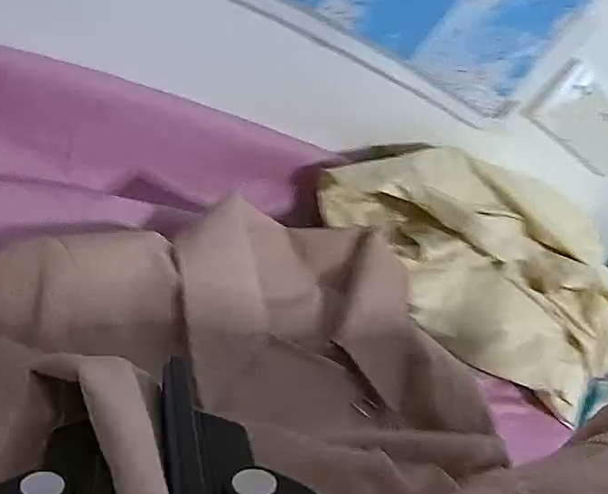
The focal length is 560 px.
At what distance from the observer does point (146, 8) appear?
13.69 inches

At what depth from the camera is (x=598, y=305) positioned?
23.00 inches

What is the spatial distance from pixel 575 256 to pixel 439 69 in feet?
0.881

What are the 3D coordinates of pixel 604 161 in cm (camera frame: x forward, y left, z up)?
(68.4, -42.9, 11.0)

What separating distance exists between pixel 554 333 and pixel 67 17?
55.4 centimetres

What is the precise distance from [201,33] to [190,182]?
133mm

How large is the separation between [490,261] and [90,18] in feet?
1.381

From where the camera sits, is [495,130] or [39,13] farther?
[495,130]

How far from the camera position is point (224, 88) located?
426 mm

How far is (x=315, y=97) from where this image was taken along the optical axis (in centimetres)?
46.1

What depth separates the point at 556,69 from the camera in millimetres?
519

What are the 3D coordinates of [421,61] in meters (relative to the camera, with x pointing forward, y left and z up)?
(0.463, -0.110, 0.157)

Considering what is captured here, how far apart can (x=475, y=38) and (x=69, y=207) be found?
37.1 centimetres

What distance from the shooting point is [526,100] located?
1.780ft

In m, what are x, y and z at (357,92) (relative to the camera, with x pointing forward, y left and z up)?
(0.472, -0.051, 0.132)

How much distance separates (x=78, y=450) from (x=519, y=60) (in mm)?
527

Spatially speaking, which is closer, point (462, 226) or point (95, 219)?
point (95, 219)

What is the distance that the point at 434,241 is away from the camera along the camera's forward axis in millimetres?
494

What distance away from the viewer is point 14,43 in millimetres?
331

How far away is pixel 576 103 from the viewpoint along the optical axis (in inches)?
22.43
